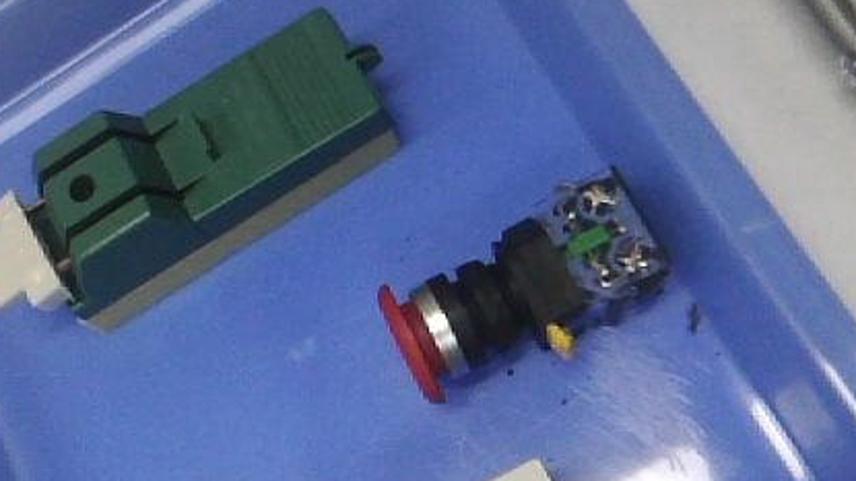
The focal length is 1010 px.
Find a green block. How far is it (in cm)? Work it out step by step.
Location: (151, 197)
Opposite edges: (50, 254), (377, 53)
Size in pixels = sqrt((377 - 50)^2 + (254 - 53)^2) = 384 px
Physical size: about 12.0 cm
Depth = focal length * physical size / size in pixels = 1010 * 12.0 / 384 = 31.6 cm
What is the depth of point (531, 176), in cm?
31.9
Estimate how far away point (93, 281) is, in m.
0.32
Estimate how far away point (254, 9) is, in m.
0.36
